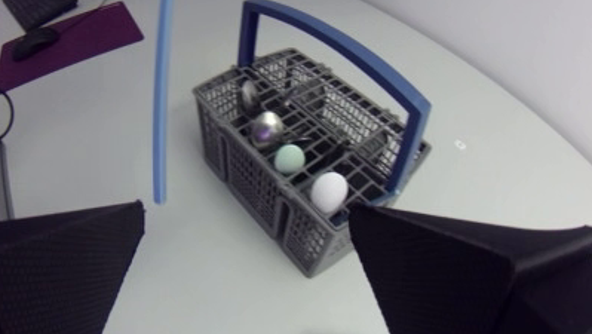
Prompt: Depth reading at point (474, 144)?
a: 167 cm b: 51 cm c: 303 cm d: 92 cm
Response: b

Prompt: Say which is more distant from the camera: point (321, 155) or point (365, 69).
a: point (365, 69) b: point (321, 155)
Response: b

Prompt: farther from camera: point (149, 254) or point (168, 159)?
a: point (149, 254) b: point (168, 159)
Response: b

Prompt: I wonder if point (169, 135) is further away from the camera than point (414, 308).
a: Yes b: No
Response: a

